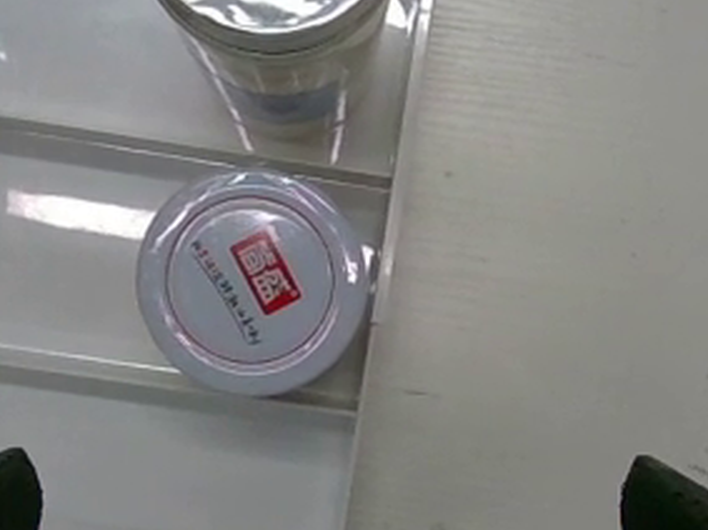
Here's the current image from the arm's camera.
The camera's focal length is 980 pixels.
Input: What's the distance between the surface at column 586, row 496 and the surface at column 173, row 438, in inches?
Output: It comes to 6.1 inches.
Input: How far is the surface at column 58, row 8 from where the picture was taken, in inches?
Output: Roughly 14.0 inches from the viewpoint.
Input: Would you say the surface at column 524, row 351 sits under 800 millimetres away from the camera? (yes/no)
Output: yes
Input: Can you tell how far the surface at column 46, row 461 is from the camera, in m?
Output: About 0.353 metres from the camera.
